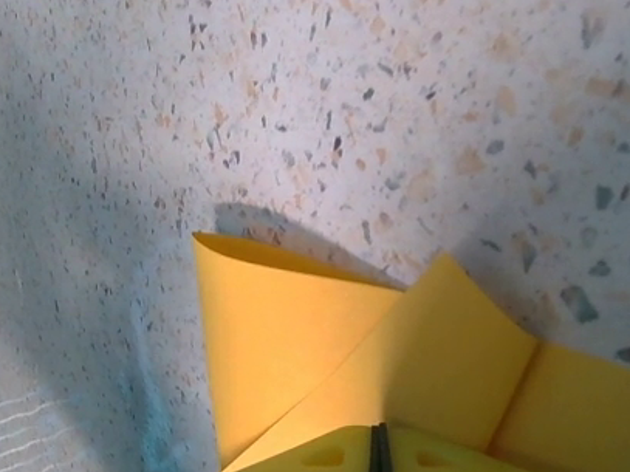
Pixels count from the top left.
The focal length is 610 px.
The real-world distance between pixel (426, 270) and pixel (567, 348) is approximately 2.2 centimeters.
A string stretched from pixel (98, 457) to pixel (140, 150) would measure 13.9 centimeters.
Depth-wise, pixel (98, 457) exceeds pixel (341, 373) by 13.7 centimeters.
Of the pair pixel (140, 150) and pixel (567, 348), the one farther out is pixel (140, 150).
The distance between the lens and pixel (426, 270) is 8.4 centimeters.
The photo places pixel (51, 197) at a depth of 22.5 centimeters.
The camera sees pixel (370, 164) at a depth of 9.0 centimeters.
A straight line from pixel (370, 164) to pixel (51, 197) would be 16.9 centimeters long.
